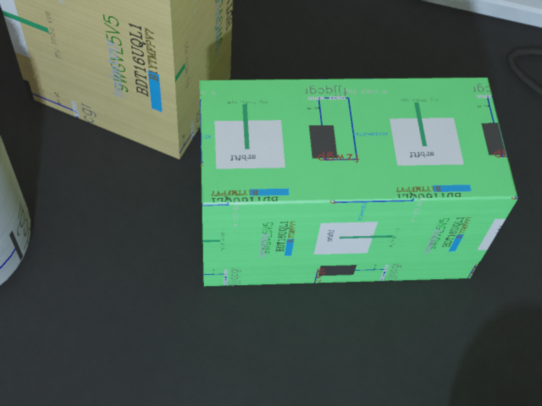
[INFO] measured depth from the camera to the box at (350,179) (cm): 34.5
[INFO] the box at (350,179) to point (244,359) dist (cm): 10.1
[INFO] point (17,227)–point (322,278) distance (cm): 14.5
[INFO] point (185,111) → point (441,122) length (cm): 12.8
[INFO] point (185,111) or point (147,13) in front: point (147,13)
